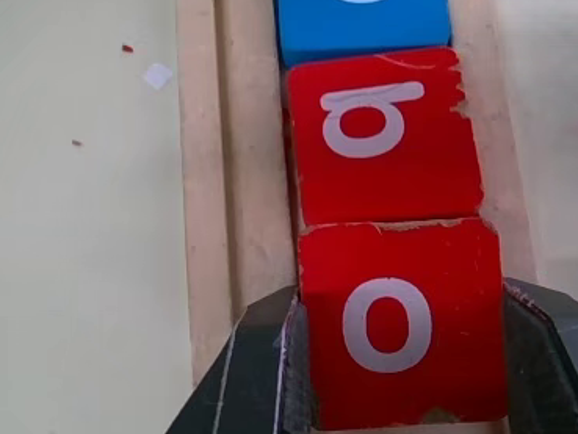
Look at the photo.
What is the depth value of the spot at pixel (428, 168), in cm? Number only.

10.5

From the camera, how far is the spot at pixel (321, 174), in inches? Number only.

4.2

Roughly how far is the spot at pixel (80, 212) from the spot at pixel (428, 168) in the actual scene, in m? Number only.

0.063

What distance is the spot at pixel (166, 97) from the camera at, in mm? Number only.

122

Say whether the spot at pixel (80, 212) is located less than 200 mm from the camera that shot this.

Yep

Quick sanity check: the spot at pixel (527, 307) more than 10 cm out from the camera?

Nope

